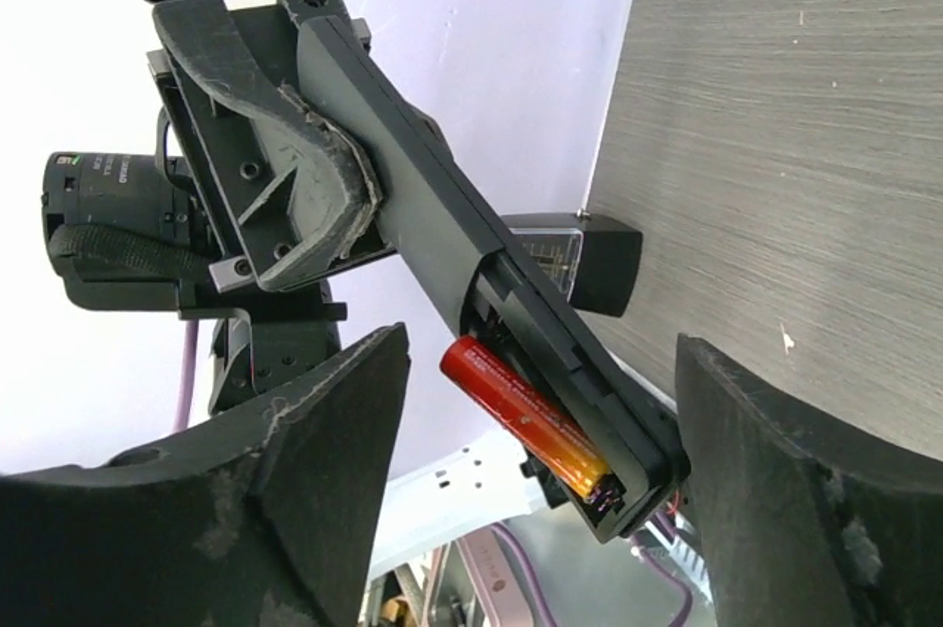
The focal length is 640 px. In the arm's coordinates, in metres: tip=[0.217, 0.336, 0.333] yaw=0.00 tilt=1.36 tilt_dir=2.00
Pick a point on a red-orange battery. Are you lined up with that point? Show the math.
Red-orange battery: at (503, 392)
Going straight down, the gripper lands at: (538, 347)
Error right in the picture ≈ 0.012 m, after correcting for the viewing angle (in raw pixels, the point is left of the landing spot)
Error up in the picture ≈ -0.011 m
Picture right, in the arm's axes = (cos(yaw), sin(yaw)) = (cos(0.00), sin(0.00)) = (1.000, 0.000)
Picture up, in the arm's axes = (-sin(yaw), cos(yaw)) = (0.000, 1.000)
Move = error right × picture right + error up × picture up = 0.012 × (1.000, 0.000) + (-0.011) × (0.000, 1.000) = (0.012, -0.011) m
New position = tip + move = (0.217, 0.336) + (0.012, -0.011) = (0.229, 0.325) m
Length of the move = √(0.012² + (-0.011)²) = 0.016 m
Lined up (within 0.02 m)? 0.016 < 0.02, so yes
